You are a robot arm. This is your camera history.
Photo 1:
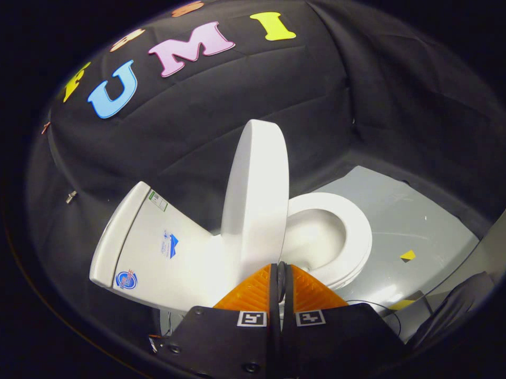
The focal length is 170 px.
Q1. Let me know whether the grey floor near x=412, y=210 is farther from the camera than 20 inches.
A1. yep

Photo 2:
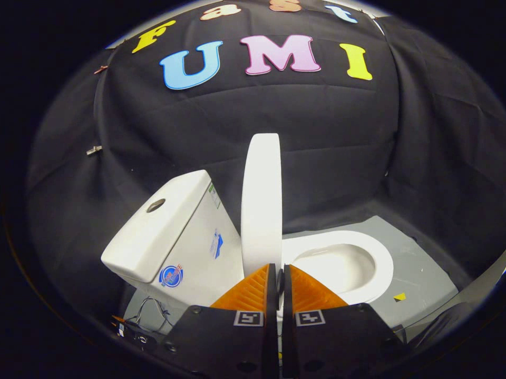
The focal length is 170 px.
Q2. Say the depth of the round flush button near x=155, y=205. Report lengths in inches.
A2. 14.6

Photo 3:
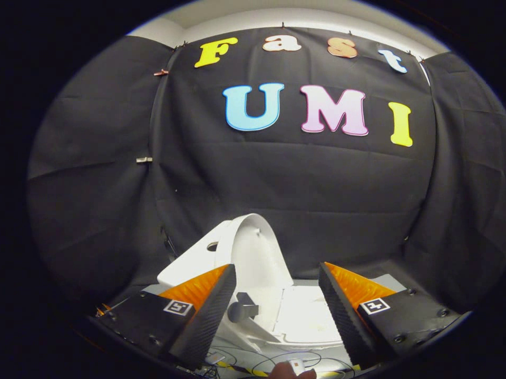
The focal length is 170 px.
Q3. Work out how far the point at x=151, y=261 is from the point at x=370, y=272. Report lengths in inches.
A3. 69.2

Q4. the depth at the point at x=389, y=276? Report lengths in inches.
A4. 36.1

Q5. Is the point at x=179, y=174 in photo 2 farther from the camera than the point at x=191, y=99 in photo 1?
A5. yep

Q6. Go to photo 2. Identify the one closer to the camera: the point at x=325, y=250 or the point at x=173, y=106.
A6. point at x=325, y=250

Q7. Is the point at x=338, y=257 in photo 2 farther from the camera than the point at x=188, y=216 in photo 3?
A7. nope

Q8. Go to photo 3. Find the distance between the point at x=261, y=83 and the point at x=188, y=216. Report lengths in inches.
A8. 42.3

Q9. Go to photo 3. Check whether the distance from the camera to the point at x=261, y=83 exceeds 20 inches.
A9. yep

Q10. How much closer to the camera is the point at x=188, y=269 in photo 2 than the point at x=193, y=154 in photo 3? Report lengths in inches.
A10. 27.2

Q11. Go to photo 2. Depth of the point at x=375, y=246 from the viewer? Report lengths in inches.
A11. 18.3

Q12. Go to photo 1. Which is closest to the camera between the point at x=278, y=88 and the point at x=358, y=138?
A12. point at x=278, y=88

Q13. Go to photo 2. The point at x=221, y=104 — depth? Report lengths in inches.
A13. 28.8

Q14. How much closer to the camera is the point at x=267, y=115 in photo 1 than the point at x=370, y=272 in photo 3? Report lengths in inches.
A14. 7.3

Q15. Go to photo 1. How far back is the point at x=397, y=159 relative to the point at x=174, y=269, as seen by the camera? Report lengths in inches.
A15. 18.9

